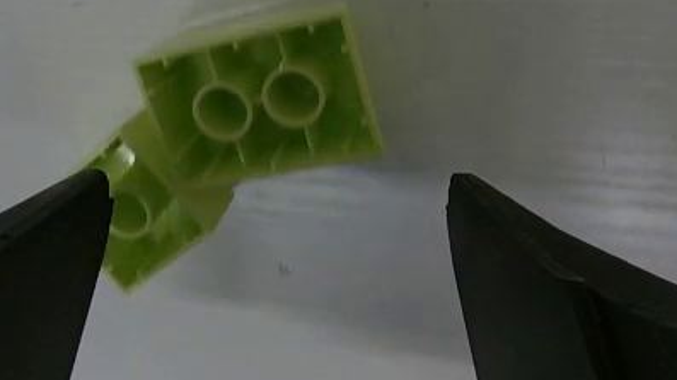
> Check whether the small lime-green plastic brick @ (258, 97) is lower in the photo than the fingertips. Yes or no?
no
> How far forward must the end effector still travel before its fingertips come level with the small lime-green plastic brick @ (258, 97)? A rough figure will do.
1 centimeter
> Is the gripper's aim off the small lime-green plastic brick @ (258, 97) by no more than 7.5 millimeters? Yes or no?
no
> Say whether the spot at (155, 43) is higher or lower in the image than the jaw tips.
higher
